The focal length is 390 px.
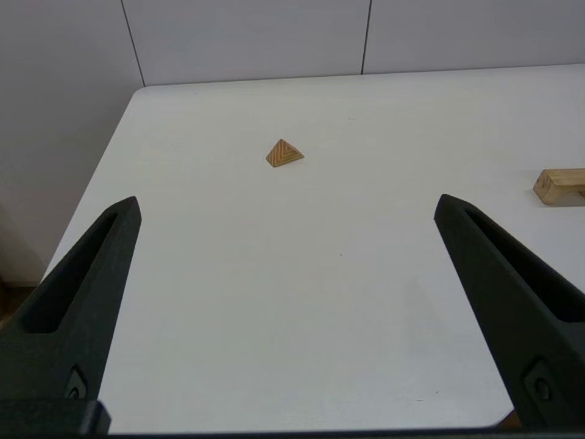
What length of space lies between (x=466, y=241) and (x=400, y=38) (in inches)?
26.47

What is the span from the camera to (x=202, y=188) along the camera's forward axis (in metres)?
0.491

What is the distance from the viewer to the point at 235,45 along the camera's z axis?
66.9cm

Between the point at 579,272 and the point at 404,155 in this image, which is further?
the point at 404,155

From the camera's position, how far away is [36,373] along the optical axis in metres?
0.062

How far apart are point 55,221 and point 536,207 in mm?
993

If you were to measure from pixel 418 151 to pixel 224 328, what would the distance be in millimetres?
360

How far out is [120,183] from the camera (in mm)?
499

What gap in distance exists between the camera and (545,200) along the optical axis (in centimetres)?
47.2

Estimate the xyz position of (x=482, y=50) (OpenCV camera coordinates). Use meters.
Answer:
(0.330, -0.295, 0.710)

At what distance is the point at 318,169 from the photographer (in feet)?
1.702

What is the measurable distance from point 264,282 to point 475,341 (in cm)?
19.4

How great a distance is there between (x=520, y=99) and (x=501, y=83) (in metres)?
0.052

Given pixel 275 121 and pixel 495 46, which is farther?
pixel 495 46

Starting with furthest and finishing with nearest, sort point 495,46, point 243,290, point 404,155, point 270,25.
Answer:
point 495,46 → point 270,25 → point 404,155 → point 243,290

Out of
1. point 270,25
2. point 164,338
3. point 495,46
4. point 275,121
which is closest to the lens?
point 164,338

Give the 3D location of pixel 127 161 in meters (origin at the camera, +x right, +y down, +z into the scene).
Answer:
(-0.230, -0.080, 0.533)

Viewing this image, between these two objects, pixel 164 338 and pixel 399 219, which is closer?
pixel 164 338

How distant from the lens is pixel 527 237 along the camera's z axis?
0.436m

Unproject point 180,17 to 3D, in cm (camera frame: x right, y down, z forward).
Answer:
(-18.4, -33.0, 63.2)

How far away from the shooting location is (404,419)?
299 mm

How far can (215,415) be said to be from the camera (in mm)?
296

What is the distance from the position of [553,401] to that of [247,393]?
270mm
